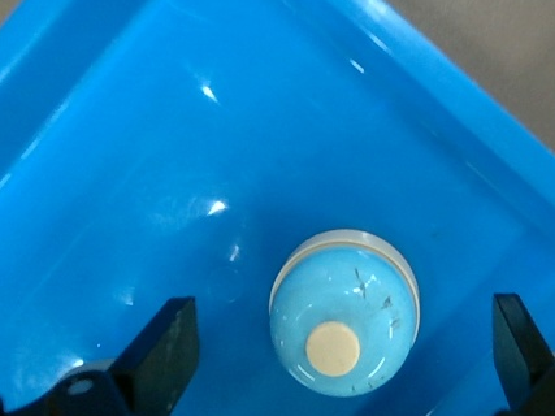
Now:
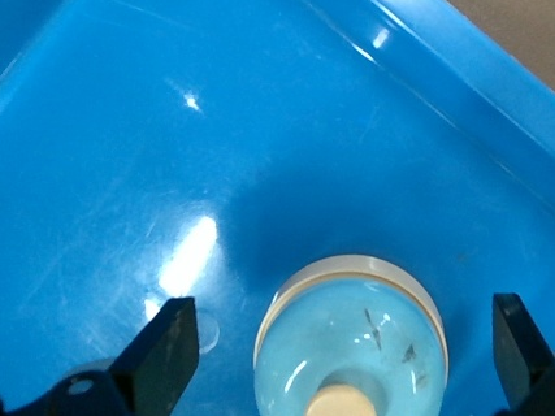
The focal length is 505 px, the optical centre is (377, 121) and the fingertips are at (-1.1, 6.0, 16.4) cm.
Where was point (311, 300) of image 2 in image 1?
[315, 262]
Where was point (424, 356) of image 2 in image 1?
[398, 306]
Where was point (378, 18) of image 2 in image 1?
[373, 48]
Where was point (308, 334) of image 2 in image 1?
[311, 287]
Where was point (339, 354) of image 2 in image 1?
[334, 301]
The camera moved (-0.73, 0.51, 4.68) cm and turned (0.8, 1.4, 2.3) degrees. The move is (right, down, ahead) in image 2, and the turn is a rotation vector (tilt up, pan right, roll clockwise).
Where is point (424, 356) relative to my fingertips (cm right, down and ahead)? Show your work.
Match in image 1: (398, 306)
Lens distortion: small
Corrected for the turn = (398, 306) rotated by (-0.8, -1.4, -2.3) degrees = (393, 313)
Parallax in y = 313 − 356 = -43 px
Pixels from centre = 313 − 121 = 192 px
Depth = (focal length × move down − pixels from centre × move ahead) / parallax = (505 × 0.51 − 192 × 4.68) / (-43) = (257.55 − 898.56) / (-43) = -641.01 / (-43) = 14.9 cm
Right of the camera = (x − centre x) × depth / focal length = (424 − 377) × 14.9 / 505 = 1.4 cm
Down from the camera = (y − centre y) × depth / focal length = (356 − 121) × 14.9 / 505 = 6.9 cm
Offset = (right, down, depth) − fingertips = (1.4, 6.9, 14.9) − (-1.1, 6.0, 16.4) = (2.5, 0.9, -1.5) cm
Between the fingers? maybe
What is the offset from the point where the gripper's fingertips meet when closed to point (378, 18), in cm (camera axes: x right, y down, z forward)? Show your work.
Match in image 1: (373, 48)
Lens distortion: small
Corrected for the turn = (373, 48) rotated by (-0.8, -1.4, -2.3) degrees = (358, 56)
Parallax in y = 56 − 18 = 38 px
Pixels from centre = 56 − 121 = -65 px
Depth = (focal length × move down − pixels from centre × move ahead) / parallax = (505 × 0.51 − (-65) × 4.68) / 38 = (257.55 − (-304.2)) / 38 = 561.75 / 38 = 14.8 cm
Right of the camera = (x − centre x) × depth / focal length = (378 − 377) × 14.8 / 505 = 0.0 cm
Down from the camera = (y − centre y) × depth / focal length = (18 − 121) × 14.8 / 505 = -3.0 cm
Offset = (right, down, depth) − fingertips = (0.0, -3.0, 14.8) − (-1.1, 6.0, 16.4) = (1.1, -9.0, -1.6) cm
Between the fingers? no
